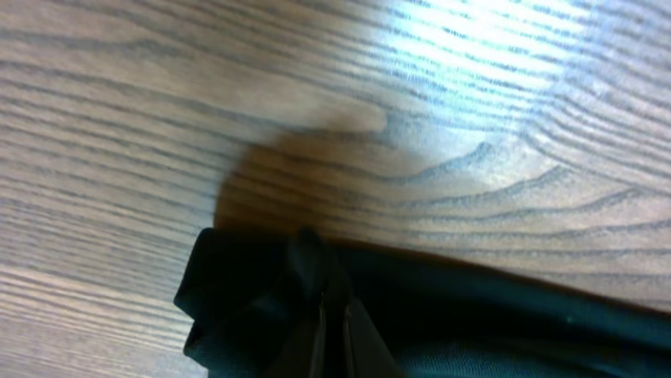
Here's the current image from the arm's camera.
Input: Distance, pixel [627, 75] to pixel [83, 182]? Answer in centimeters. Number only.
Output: 20.3
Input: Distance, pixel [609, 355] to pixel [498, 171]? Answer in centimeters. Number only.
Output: 10.9
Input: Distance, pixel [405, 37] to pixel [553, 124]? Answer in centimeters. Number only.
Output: 6.1
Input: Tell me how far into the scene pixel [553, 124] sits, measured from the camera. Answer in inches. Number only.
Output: 4.7
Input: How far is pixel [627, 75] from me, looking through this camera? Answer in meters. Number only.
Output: 0.110
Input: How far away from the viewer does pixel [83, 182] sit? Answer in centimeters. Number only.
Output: 13.8
